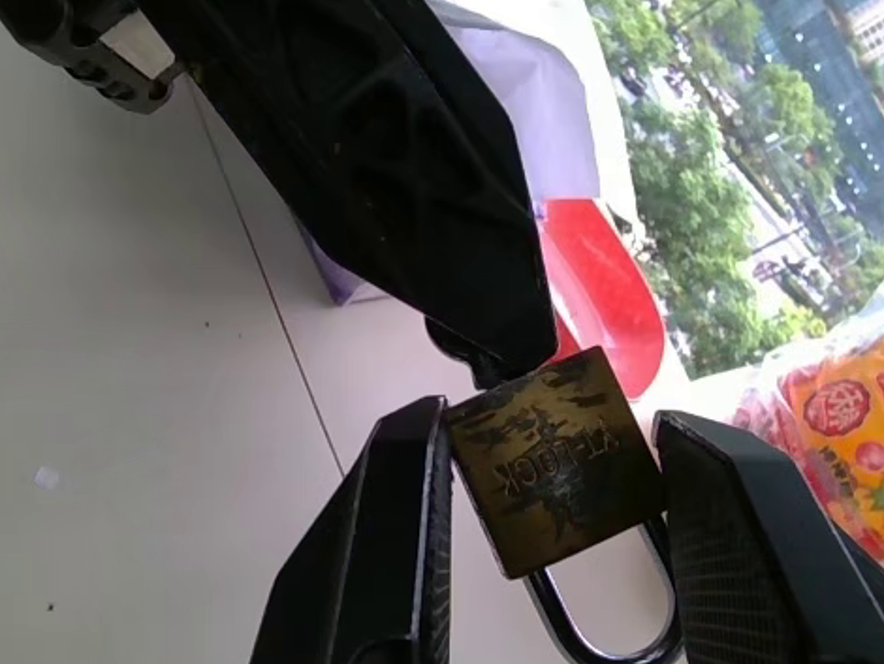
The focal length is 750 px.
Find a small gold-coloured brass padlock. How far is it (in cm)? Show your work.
Pixel: (557, 467)
Edge pixels: (473, 498), (637, 426)
Size in pixels = √((637 − 473)² + (498 − 426)²) = 179 px
Physical size ≈ 2.4 cm
Depth = focal length × physical size ÷ size in pixels = 750 × 2.4 ÷ 179 = 10.1 cm
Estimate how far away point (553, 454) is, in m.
0.10
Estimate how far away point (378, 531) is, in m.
0.07
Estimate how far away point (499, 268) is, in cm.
9.4
